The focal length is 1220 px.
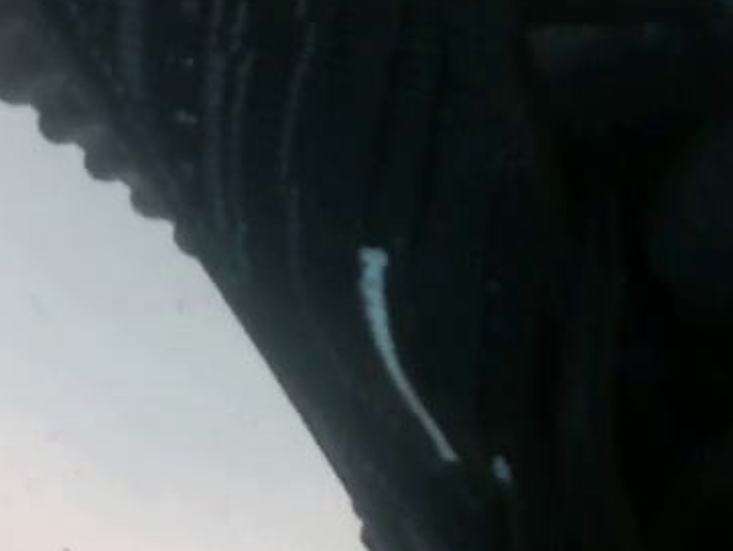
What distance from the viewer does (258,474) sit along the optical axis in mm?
381

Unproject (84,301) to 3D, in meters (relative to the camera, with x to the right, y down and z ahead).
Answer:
(-0.089, 0.009, 0.393)

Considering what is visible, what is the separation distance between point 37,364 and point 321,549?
10.5 centimetres

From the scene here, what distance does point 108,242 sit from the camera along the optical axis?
401 mm

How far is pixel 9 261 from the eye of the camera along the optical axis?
0.394m

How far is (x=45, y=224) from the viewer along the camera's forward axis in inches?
15.75

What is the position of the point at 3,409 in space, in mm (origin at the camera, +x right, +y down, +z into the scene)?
(-110, 41, 377)

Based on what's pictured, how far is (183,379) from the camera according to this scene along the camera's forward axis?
38.9cm

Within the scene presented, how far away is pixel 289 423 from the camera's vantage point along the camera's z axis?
1.276ft

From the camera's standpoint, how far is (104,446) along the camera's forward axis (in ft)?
1.237

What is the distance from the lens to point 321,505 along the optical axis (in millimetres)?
381

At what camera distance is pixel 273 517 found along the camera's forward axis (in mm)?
377

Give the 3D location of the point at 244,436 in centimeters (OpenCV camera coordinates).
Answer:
(-3.8, 5.1, 38.5)
